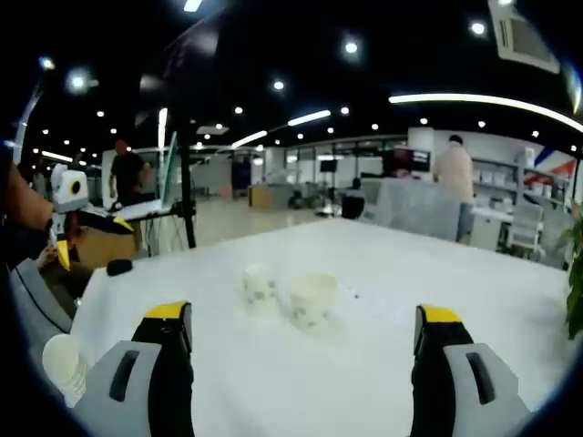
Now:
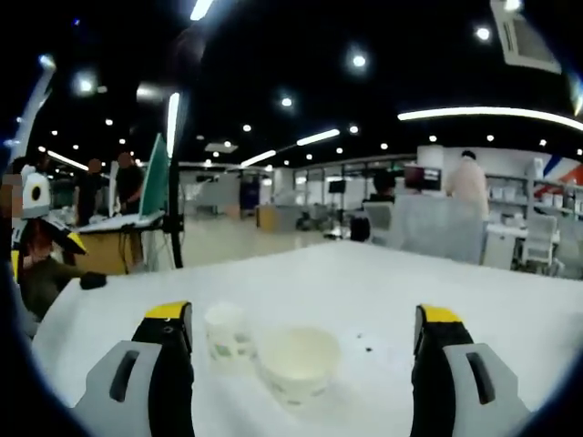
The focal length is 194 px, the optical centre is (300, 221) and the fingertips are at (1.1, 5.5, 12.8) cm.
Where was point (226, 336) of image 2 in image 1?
[259, 284]
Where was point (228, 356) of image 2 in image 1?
[262, 299]
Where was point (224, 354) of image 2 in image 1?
[259, 298]
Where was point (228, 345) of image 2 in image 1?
[262, 291]
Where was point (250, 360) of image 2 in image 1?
[276, 303]
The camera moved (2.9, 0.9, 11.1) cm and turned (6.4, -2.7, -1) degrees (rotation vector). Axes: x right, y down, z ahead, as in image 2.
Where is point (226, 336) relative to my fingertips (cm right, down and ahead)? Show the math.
In image 1: (259, 284)
Lens distortion: too large to triangulate
Depth ~ 16.3 cm
Right of the camera ~ -7.6 cm
Down from the camera ~ 11.8 cm
From the fingertips = (right, down, depth) - fingertips = (-7.6, 11.8, 16.3) - (1.1, 5.5, 12.8) = (-8.7, 6.3, 3.5) cm
Is that point where the fingertips would close? no
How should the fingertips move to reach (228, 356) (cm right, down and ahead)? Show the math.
In image 1: (262, 299)
Lens distortion: too large to triangulate
Depth ~ 16.6 cm
Right of the camera ~ -8.1 cm
Down from the camera ~ 15.1 cm
From the fingertips = (right, down, depth) - fingertips = (-8.1, 15.1, 16.6) - (1.1, 5.5, 12.8) = (-9.2, 9.6, 3.8) cm
Is that point where the fingertips would close? no
